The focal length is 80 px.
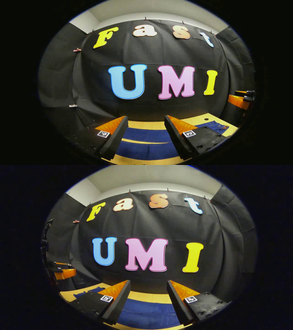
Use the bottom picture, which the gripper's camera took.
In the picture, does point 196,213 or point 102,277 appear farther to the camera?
point 102,277

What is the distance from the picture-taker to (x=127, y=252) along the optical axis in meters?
0.571

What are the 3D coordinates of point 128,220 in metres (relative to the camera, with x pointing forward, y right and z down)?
(0.574, -0.156, -0.274)

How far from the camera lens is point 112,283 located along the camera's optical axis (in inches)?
25.15

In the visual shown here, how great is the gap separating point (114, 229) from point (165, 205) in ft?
1.720

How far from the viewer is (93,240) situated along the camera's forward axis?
0.604 meters

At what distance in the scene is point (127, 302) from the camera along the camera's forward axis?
344 millimetres

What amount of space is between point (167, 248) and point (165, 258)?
0.083 m

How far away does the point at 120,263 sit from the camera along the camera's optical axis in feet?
1.933

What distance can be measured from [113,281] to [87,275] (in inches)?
16.17

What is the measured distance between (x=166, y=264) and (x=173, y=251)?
0.124 metres

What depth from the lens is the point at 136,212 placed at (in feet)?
1.870

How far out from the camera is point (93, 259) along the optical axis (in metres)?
0.618

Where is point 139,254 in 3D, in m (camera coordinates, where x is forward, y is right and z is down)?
(0.562, -0.057, 0.051)

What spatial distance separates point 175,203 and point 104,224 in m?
0.727

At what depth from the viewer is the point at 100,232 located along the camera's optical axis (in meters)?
0.598

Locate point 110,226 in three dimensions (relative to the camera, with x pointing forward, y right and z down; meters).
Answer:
(0.586, -0.324, -0.236)

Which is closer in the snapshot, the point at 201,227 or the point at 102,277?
the point at 201,227

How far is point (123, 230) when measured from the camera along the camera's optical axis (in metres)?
0.573

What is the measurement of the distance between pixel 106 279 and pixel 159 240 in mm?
704
